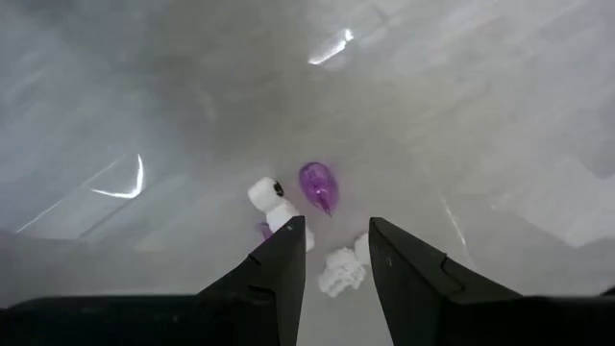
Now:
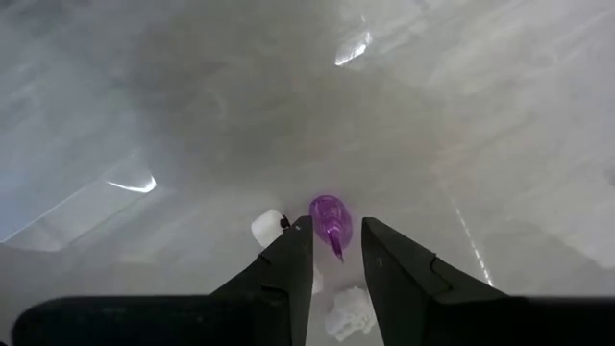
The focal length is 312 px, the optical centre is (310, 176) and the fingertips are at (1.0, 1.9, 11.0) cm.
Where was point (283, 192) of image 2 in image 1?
[275, 161]
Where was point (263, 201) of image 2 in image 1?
[257, 171]
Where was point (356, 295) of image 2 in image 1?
[345, 255]
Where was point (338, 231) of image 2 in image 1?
[326, 192]
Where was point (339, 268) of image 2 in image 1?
[329, 226]
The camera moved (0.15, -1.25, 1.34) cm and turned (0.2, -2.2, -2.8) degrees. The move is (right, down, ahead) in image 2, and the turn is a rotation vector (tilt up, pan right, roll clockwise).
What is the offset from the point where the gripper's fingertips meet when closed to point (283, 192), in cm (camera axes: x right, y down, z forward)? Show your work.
Same point in image 1: (275, 161)
Lens distortion: small
Without the rotation = (275, 161) rotated by (-0.2, 2.2, 2.8) degrees = (288, 161)
Shift in y = 161 - 192 = -31 px
Pixels from centre = 161 - 176 = -15 px
Depth = (focal length * move down - pixels from centre * move ahead) / shift = (312 * (-1.25) - (-15) * 1.34) / (-31) = (-390 - (-20.1)) / (-31) = -369.9 / (-31) = 11.9 cm
Right of the camera = (x - centre x) * depth / focal length = (283 - 310) * 11.9 / 312 = -1.0 cm
Down from the camera = (y - centre y) * depth / focal length = (192 - 176) * 11.9 / 312 = 0.6 cm
From the fingertips = (right, down, depth) - fingertips = (-1.0, 0.6, 11.9) - (1.0, 1.9, 11.0) = (-2.0, -1.3, 0.9) cm
If I closed now, would that point be between the fingertips? maybe
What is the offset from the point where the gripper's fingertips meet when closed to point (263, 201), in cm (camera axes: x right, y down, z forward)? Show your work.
Same point in image 1: (257, 171)
Lens distortion: small
Without the rotation = (257, 171) rotated by (-0.2, 2.2, 2.8) degrees = (270, 170)
Shift in y = 170 - 201 = -31 px
Pixels from centre = 170 - 176 = -6 px
Depth = (focal length * move down - pixels from centre * move ahead) / shift = (312 * (-1.25) - (-6) * 1.34) / (-31) = (-390 - (-8.04)) / (-31) = -381.96 / (-31) = 12.3 cm
Right of the camera = (x - centre x) * depth / focal length = (263 - 310) * 12.3 / 312 = -1.9 cm
Down from the camera = (y - centre y) * depth / focal length = (201 - 176) * 12.3 / 312 = 1.0 cm
From the fingertips = (right, down, depth) - fingertips = (-1.9, 1.0, 12.3) - (1.0, 1.9, 11.0) = (-2.9, -0.9, 1.3) cm
If I closed now, would that point be between the fingertips? no
